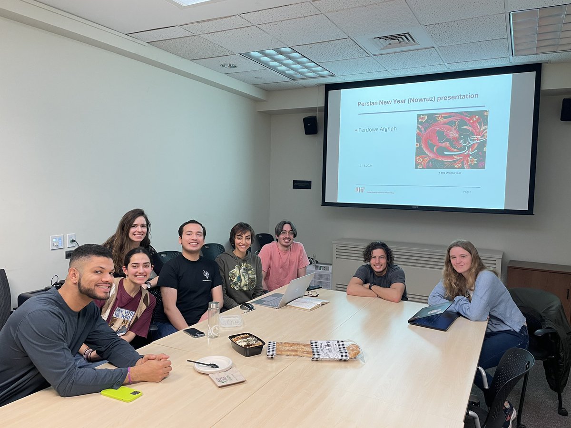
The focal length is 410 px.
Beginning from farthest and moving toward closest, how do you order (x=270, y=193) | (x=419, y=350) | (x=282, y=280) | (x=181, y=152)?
1. (x=270, y=193)
2. (x=181, y=152)
3. (x=282, y=280)
4. (x=419, y=350)

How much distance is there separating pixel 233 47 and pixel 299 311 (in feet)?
8.69

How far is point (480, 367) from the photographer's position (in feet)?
7.32

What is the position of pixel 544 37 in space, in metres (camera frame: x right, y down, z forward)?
(2.28, -1.55, 3.61)

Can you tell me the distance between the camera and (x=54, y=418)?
4.79ft

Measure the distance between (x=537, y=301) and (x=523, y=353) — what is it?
162cm

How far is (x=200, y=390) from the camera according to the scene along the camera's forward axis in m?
1.70

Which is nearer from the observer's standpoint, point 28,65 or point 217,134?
point 28,65

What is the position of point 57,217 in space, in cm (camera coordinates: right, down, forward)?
(-190, 3, 343)

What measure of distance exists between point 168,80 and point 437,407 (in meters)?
4.05

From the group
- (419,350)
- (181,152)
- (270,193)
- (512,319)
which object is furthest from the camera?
(270,193)

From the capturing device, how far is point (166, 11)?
3.20 meters

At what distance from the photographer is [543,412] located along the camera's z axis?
288 centimetres

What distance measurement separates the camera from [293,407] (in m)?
1.60

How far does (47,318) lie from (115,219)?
2.43 m

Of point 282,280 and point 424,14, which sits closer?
point 424,14

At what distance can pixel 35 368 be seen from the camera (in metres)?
1.72

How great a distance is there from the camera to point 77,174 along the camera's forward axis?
11.7 feet

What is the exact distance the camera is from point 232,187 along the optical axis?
221 inches

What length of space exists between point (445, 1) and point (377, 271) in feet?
6.79

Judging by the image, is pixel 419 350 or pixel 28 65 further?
pixel 28 65

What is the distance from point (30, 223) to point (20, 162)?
1.57 feet

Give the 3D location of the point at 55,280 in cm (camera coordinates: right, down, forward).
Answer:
(-192, 56, 344)
